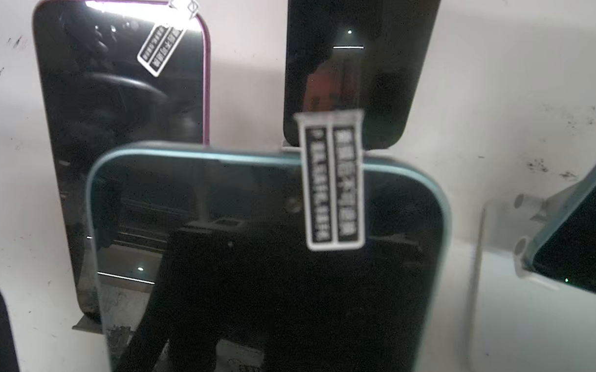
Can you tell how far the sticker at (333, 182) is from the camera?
Approx. 6.2 cm.

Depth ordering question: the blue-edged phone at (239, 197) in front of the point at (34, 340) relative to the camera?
Yes.

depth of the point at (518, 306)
Approx. 21.5 cm.

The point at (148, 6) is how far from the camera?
Approx. 12.3 cm.

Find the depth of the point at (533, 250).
Approx. 17.6 cm.

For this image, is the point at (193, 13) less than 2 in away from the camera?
No.

